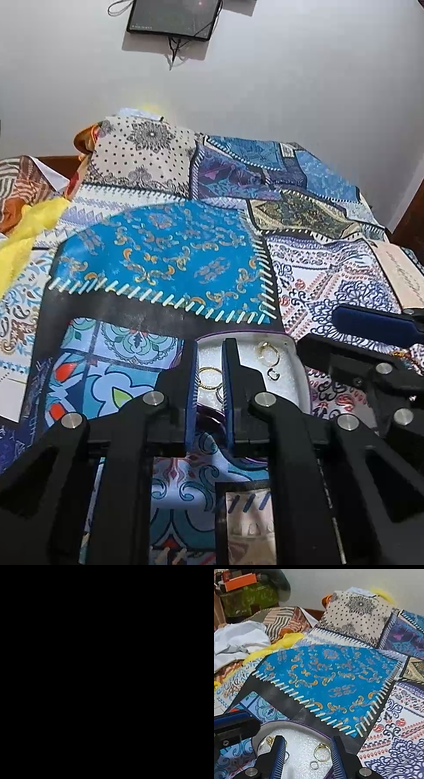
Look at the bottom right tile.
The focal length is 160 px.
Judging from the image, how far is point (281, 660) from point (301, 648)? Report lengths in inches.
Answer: Close to 1.9 inches.
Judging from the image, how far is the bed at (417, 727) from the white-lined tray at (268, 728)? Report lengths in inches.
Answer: Close to 8.0 inches.
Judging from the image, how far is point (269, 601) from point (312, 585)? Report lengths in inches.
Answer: Close to 17.8 inches.
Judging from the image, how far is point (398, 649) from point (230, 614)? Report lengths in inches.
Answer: Close to 63.5 inches.
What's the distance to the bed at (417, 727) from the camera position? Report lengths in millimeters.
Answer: That's 197 millimeters.
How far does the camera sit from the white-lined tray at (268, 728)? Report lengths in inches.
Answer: Roughly 7.1 inches.
